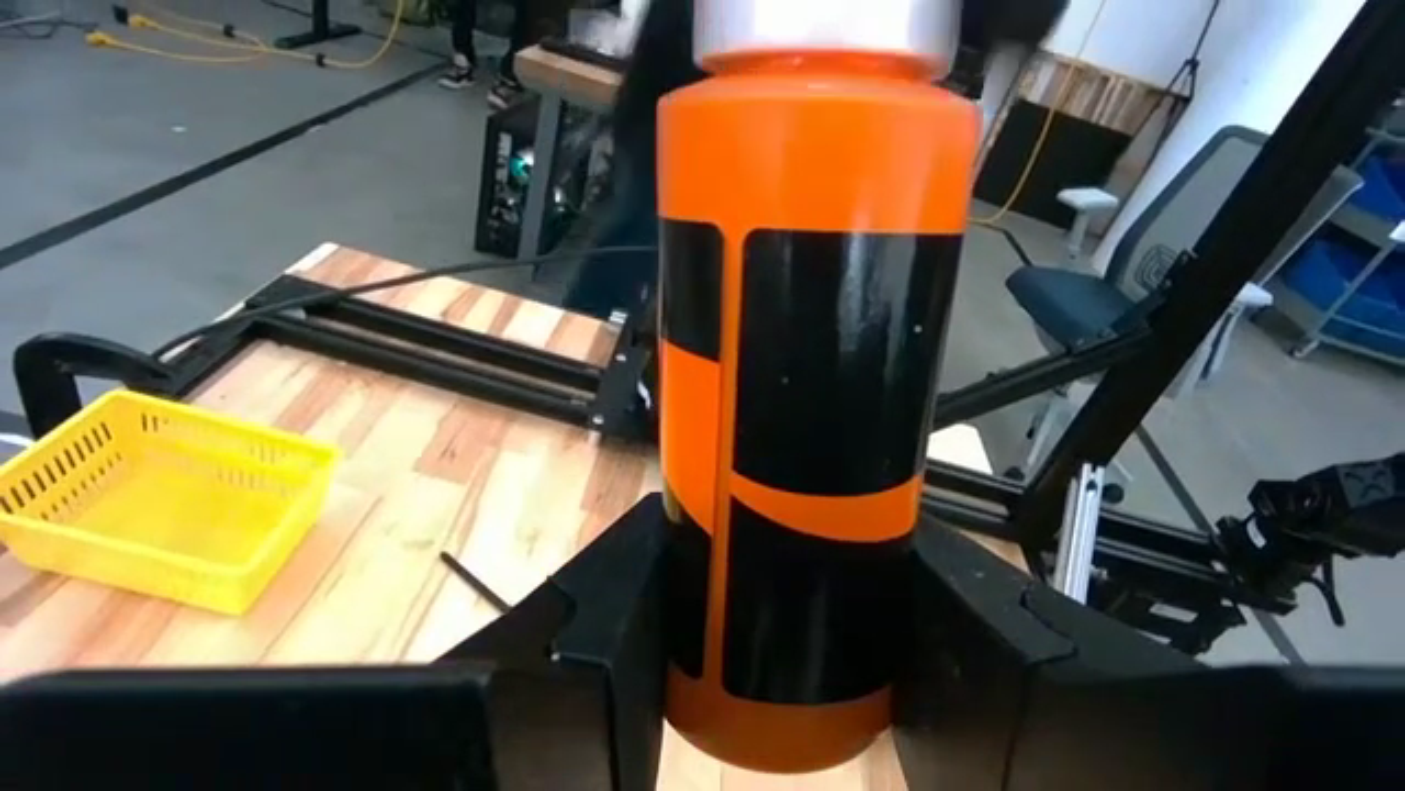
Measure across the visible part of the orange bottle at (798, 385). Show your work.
True size ≈ 3.1 cm
Edges: (661, 385), (934, 385)
Apparent size = 934 − 661 = 273 px
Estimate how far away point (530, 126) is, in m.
2.388
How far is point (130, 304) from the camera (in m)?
1.899
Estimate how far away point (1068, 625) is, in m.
0.065
